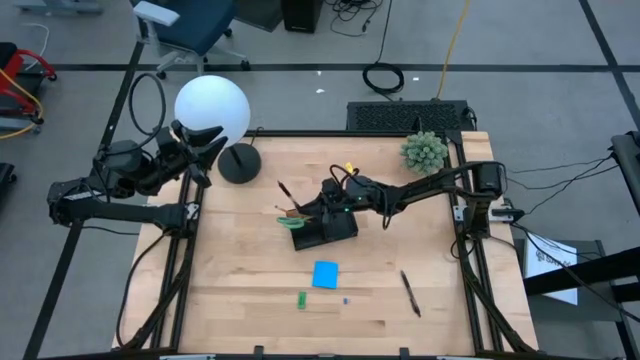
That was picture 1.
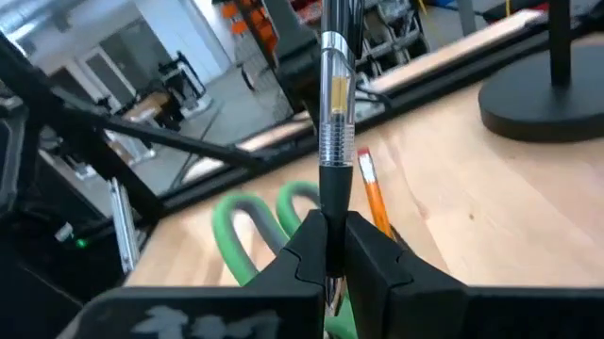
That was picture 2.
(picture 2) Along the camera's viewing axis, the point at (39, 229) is 22.6 inches out.
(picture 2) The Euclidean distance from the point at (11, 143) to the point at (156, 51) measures 191.3 inches.
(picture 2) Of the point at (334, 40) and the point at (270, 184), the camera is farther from the point at (270, 184).
